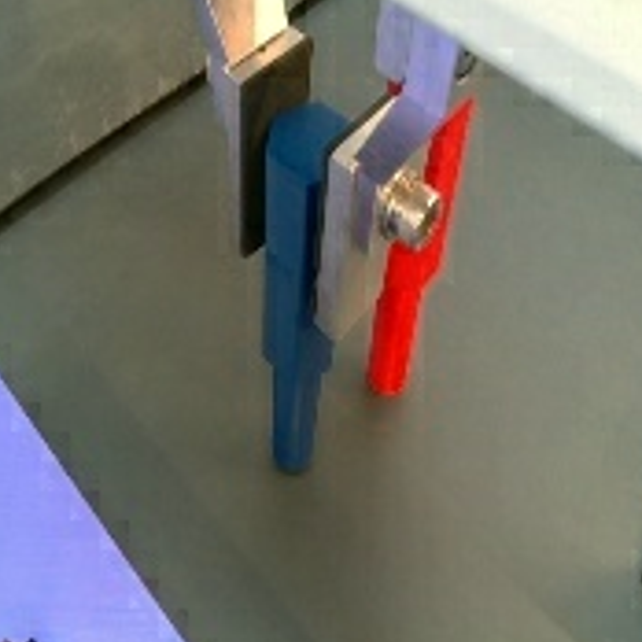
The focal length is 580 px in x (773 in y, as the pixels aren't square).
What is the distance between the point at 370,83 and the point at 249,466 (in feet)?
0.651

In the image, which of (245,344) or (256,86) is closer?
(256,86)

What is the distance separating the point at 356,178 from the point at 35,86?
0.221 m

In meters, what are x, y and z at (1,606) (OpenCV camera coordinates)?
(-0.072, 0.048, 0.121)

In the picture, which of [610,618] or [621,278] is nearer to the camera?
[610,618]

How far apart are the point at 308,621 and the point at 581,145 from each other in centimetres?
23.4

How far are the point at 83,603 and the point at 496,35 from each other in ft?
0.379

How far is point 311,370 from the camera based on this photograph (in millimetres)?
181

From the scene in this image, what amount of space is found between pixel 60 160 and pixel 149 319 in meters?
0.091

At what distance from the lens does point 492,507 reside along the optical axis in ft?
0.658

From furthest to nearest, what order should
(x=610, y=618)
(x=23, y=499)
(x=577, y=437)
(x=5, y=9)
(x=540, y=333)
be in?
1. (x=5, y=9)
2. (x=540, y=333)
3. (x=577, y=437)
4. (x=610, y=618)
5. (x=23, y=499)

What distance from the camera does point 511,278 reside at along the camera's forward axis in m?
0.259

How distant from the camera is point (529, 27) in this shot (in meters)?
0.069

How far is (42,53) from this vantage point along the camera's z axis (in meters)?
0.275

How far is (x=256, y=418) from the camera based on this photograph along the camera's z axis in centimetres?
21.5

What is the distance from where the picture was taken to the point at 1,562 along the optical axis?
126 millimetres

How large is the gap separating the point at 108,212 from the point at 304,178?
0.171 meters

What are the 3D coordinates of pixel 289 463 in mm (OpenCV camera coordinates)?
(-11, 37, 200)

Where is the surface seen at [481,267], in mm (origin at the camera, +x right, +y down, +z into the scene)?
(69, -17, 262)

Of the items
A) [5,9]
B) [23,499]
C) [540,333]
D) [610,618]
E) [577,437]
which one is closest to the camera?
[23,499]

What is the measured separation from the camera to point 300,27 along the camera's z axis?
0.368 meters

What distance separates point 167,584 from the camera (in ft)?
0.592
